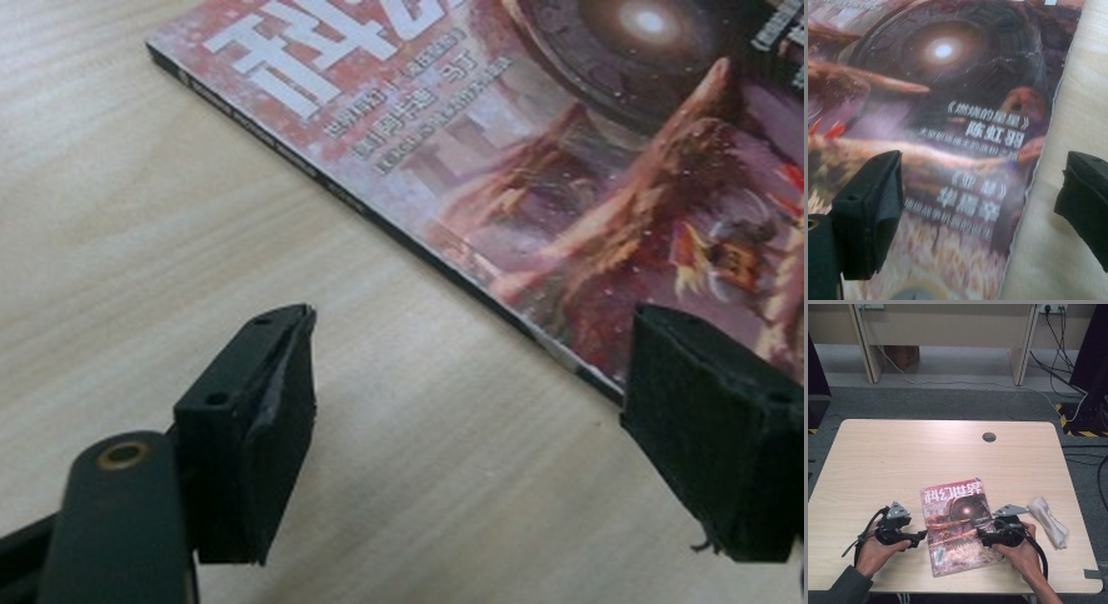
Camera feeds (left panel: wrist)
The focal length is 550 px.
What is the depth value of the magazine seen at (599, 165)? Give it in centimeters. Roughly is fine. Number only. 15
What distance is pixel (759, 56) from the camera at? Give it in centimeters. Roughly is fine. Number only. 17
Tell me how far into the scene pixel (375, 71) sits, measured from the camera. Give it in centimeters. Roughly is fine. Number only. 16
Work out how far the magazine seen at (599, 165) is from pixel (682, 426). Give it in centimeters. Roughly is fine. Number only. 9
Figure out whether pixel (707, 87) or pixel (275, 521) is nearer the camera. pixel (275, 521)
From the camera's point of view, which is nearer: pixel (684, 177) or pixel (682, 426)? pixel (682, 426)
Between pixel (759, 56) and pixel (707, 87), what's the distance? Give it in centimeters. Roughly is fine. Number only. 3
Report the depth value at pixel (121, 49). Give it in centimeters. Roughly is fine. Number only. 16
